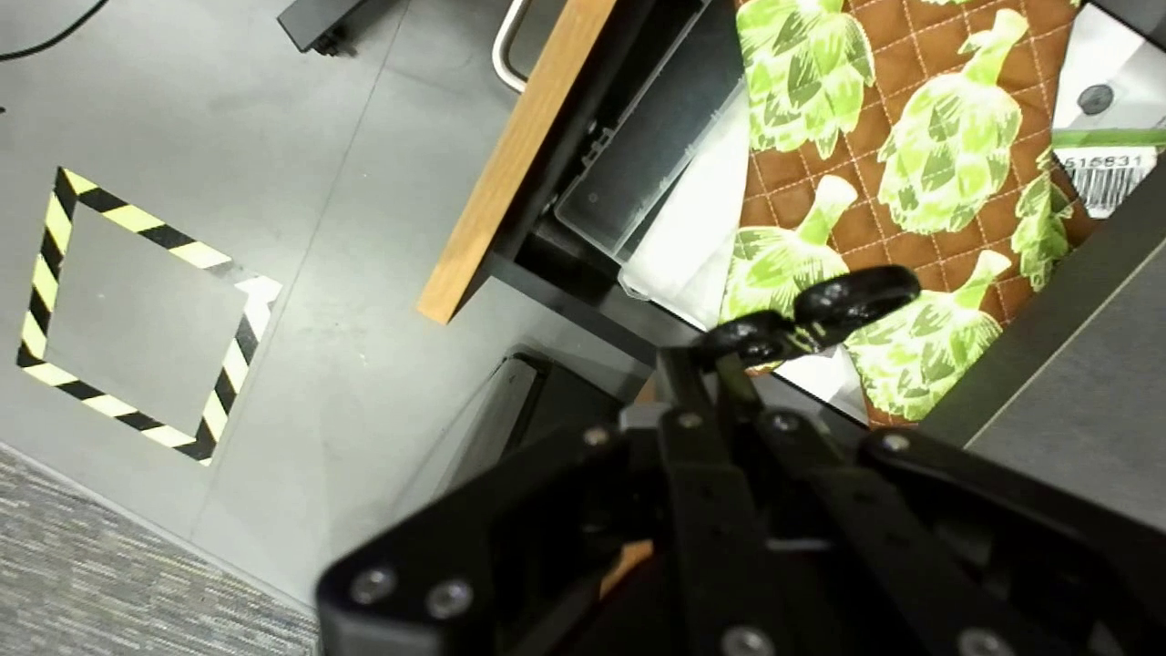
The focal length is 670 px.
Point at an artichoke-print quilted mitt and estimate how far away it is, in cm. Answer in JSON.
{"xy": [874, 190], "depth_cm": 32.6}
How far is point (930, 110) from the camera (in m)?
0.316
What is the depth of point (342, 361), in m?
1.308
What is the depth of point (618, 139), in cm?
37.3
